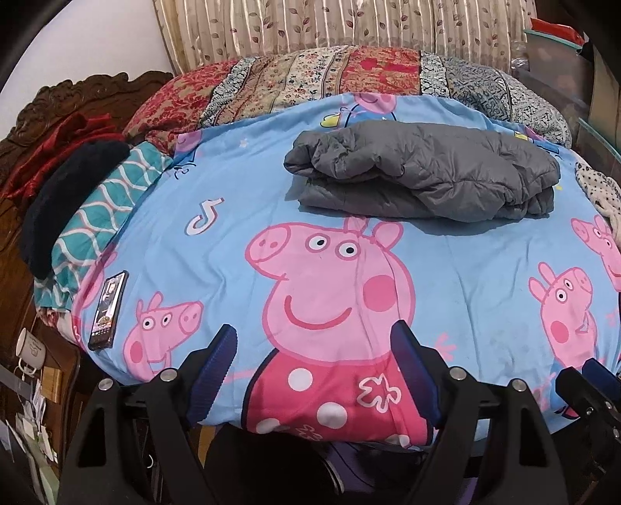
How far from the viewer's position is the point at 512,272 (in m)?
0.236

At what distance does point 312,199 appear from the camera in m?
0.340

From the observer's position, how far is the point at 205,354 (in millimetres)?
89

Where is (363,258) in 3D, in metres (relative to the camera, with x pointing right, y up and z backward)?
(0.065, 0.007, -0.297)

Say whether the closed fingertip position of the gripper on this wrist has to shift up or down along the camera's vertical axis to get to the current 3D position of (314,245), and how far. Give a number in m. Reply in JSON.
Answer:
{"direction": "up", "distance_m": 0.060}

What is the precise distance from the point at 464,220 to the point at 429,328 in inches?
6.29

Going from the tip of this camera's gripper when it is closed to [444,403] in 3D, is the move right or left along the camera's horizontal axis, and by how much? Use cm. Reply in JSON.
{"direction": "right", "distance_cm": 4.4}

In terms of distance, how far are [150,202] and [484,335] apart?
29.70 inches

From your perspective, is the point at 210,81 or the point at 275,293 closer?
the point at 275,293

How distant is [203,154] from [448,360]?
75.3 centimetres

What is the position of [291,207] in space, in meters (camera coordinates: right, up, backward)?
(-0.032, 0.091, -0.375)

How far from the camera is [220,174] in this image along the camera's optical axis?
524mm

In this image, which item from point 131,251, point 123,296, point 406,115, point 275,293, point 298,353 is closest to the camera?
point 298,353

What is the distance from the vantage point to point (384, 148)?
0.867 ft

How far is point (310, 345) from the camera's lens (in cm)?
23.4

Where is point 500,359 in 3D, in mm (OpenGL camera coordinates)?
(201, -101, -180)

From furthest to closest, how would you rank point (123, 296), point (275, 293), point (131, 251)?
point (131, 251)
point (123, 296)
point (275, 293)

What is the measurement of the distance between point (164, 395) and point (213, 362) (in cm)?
2.9

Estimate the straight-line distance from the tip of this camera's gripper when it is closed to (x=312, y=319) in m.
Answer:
0.126

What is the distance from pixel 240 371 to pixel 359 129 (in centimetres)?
34.8

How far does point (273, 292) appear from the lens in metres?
0.283

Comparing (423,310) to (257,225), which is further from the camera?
(257,225)

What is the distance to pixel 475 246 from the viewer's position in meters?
0.276

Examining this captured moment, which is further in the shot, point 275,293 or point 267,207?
point 267,207

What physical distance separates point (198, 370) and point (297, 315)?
0.604ft

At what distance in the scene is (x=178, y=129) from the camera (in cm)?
61.4

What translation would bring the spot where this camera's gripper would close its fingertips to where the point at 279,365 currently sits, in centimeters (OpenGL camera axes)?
(-3.1, -6.6, -9.1)
